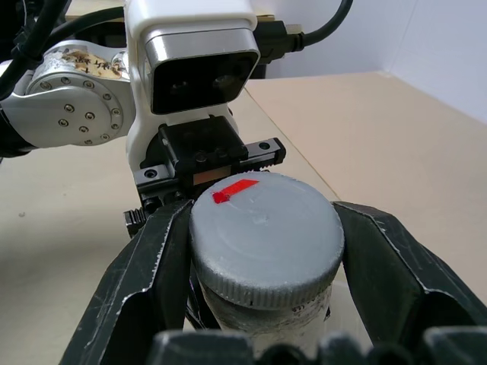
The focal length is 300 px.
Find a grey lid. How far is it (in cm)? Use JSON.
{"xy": [265, 232], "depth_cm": 8.8}
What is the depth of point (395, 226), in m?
0.073
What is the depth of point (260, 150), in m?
0.156
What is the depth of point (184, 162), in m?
0.138
